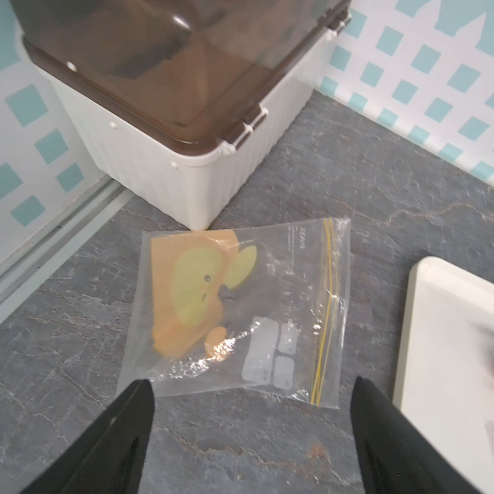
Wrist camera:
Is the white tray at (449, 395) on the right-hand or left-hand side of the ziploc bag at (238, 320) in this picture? right
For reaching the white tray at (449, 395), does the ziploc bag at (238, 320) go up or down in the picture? down
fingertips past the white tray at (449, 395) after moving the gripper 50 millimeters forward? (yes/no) No
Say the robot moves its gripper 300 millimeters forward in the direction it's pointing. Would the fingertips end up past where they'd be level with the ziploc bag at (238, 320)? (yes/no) Yes
